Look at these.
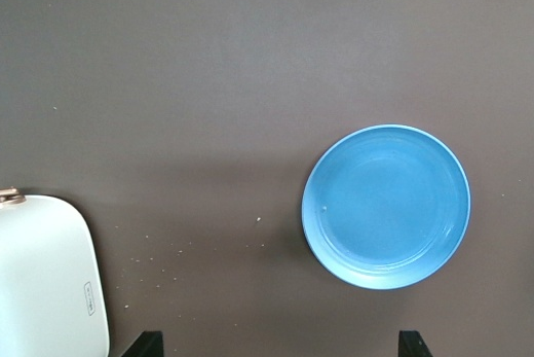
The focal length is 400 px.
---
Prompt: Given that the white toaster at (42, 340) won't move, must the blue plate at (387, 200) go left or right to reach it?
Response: left

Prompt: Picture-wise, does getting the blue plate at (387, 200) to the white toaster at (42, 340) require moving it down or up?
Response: down

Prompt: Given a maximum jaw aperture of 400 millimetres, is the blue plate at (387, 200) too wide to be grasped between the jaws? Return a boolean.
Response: False

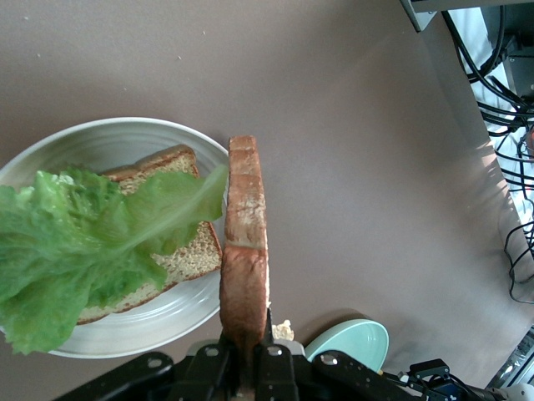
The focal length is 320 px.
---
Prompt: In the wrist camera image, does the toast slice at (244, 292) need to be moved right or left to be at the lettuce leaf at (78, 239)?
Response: left

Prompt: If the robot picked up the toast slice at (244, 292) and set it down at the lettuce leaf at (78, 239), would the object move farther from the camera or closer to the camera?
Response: farther

